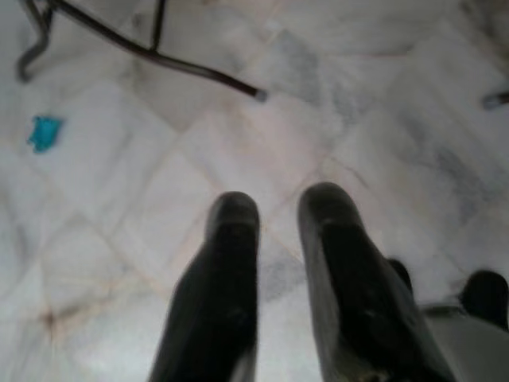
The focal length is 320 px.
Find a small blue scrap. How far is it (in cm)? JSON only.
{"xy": [44, 132], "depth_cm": 78.8}
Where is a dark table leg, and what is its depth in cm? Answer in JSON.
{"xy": [159, 60], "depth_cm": 58.7}
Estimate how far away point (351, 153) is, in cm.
62.4
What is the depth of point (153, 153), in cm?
70.6
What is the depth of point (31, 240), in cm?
74.2
